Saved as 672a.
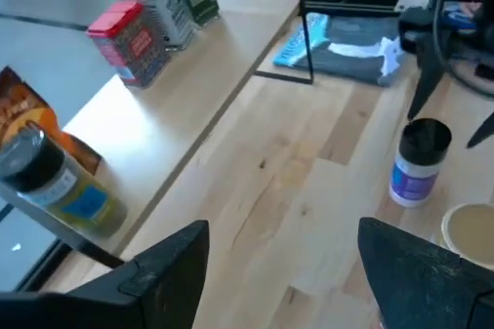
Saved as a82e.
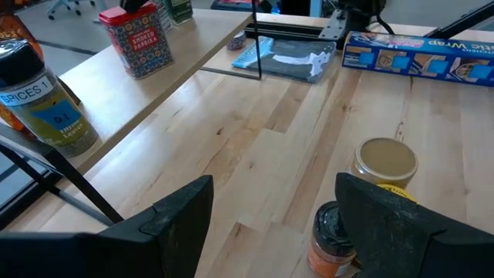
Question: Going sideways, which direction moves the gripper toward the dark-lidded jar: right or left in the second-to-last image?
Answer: left

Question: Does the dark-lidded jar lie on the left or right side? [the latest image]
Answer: left

